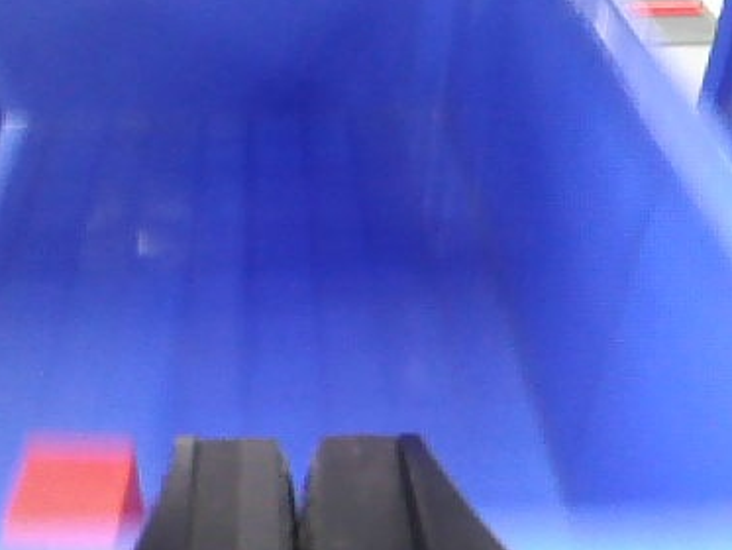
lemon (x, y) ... Lemon not found.
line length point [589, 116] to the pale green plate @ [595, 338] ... Not in this picture.
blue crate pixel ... [646, 193]
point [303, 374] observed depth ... 44.0 cm.
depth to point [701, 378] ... 28.9 cm.
